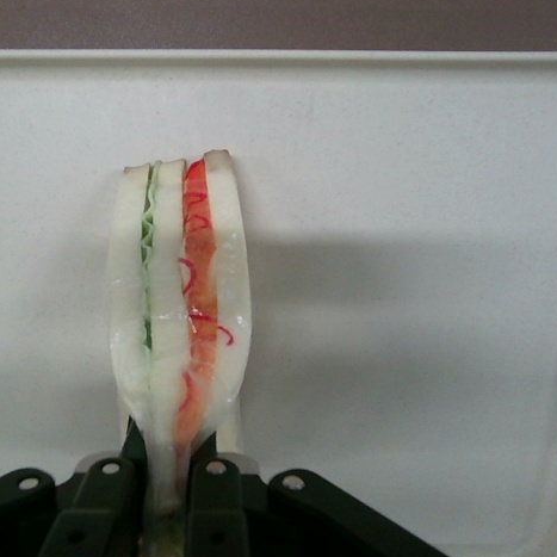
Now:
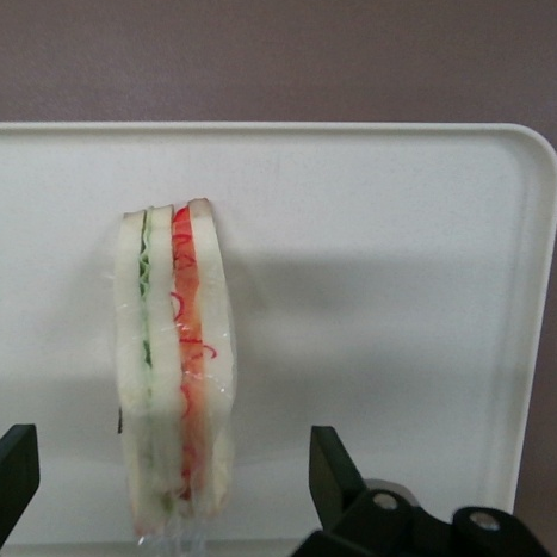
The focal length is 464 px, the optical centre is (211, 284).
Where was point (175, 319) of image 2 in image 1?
[184, 291]
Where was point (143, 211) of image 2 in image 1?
[148, 165]
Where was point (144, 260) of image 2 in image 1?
[148, 220]
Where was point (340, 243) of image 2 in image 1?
[383, 204]
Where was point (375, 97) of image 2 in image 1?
[433, 22]
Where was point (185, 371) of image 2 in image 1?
[196, 351]
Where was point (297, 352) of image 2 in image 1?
[328, 333]
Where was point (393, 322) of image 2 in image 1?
[442, 299]
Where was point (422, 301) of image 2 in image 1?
[479, 274]
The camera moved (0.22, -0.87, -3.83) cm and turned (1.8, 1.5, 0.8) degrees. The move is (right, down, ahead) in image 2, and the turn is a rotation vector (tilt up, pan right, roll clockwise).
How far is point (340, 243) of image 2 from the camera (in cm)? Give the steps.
Match in image 1: (383, 204)
Lens distortion: small
Corrected for the turn = (383, 204) rotated by (-1.8, -1.5, -0.8) degrees = (367, 217)
Shift in x = 367 - 340 = 27 px
Pixels from centre = 367 - 211 = 156 px
Depth = (focal length * move right - pixels from centre * move ahead) / shift = (464 * 0.22 - 156 * (-3.83)) / 27 = (102.08 - (-597.48)) / 27 = 699.56 / 27 = 25.9 cm
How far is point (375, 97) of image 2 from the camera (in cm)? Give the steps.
Match in image 1: (433, 22)
Lens distortion: small
Corrected for the turn = (433, 22) rotated by (-1.8, -1.5, -0.8) degrees = (411, 41)
Shift in y = 41 - 97 = -56 px
Pixels from centre = 41 - 284 = -243 px
Depth = (focal length * move down - pixels from centre * move ahead) / shift = (464 * (-0.87) - (-243) * (-3.83)) / (-56) = (-403.68 - 930.69) / (-56) = -1334.37 / (-56) = 23.8 cm
